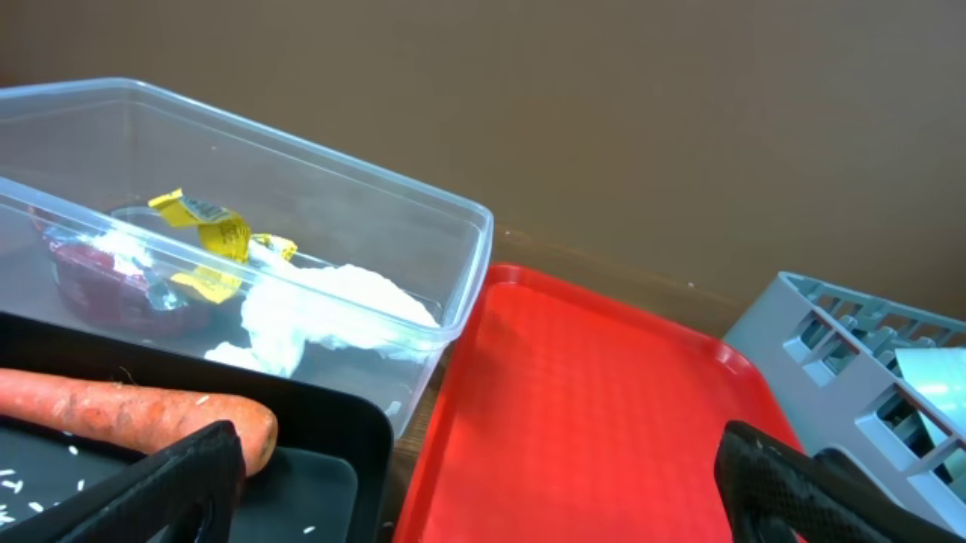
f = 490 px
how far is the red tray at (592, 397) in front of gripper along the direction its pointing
approx. 23.9 cm
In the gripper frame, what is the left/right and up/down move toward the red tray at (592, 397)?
right by 8.8 cm, down by 19.1 cm
